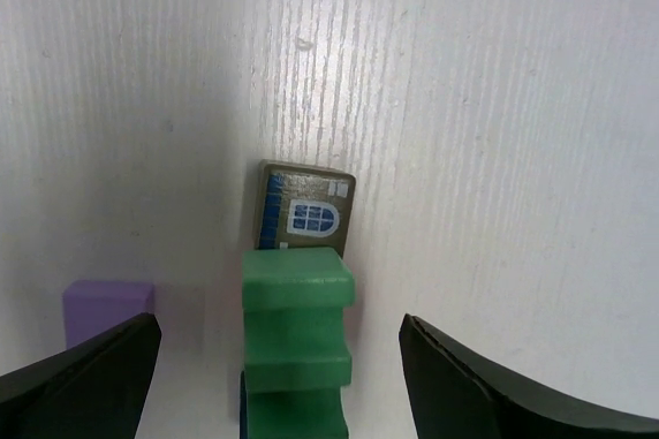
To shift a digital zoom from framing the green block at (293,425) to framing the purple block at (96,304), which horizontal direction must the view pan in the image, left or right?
Left.
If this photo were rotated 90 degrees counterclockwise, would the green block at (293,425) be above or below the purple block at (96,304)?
Above.
